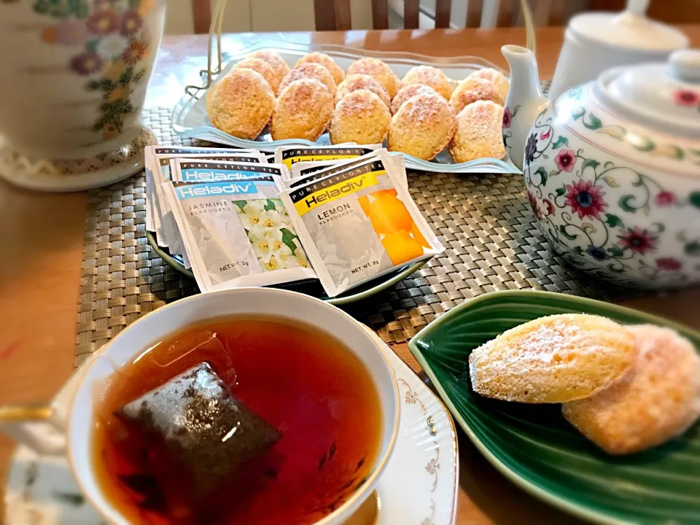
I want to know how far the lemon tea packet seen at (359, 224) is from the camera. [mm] 344
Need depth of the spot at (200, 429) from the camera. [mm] 235
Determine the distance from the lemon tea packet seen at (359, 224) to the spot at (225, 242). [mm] 64
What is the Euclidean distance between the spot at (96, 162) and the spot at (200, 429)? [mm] 213
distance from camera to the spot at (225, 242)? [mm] 331
